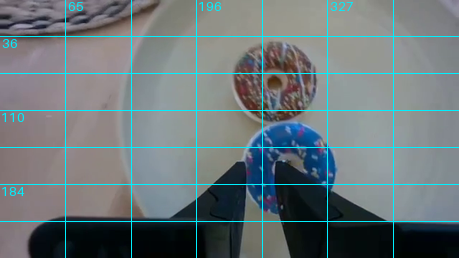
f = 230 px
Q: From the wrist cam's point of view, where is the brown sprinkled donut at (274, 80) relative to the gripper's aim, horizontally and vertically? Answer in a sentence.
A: To line the gripper up with the brown sprinkled donut at (274, 80), it should move 0.013m right and 0.038m up.
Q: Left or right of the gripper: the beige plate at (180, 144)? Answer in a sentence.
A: In this image, the beige plate at (180, 144) sits on the gripper's left.
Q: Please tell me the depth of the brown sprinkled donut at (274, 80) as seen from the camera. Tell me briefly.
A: The brown sprinkled donut at (274, 80) sits 0.126m from the camera.
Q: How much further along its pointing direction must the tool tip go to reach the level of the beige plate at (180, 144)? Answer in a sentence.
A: The approach-axis offset between the TCP and the beige plate at (180, 144) is 0.048m.
